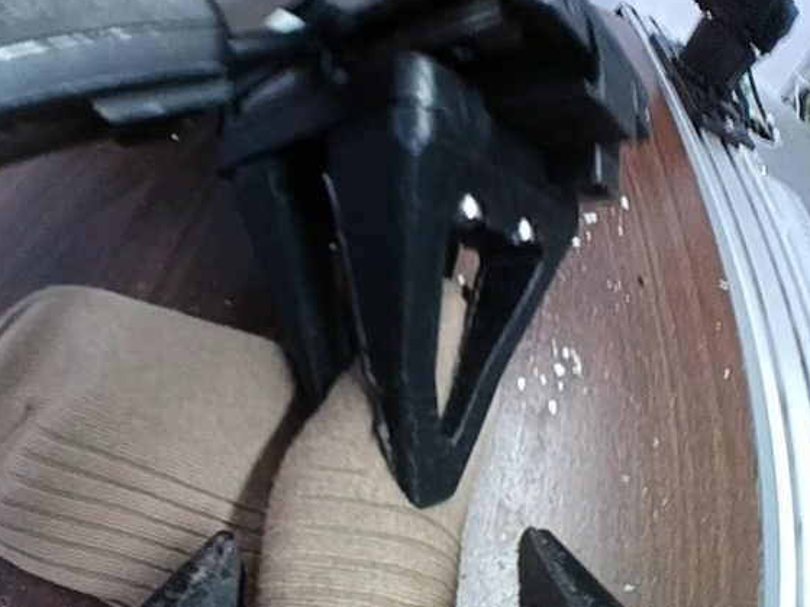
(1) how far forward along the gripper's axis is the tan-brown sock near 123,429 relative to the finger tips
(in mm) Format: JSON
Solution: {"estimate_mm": 23}
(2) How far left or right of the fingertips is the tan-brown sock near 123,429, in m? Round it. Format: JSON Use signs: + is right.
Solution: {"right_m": -0.07}
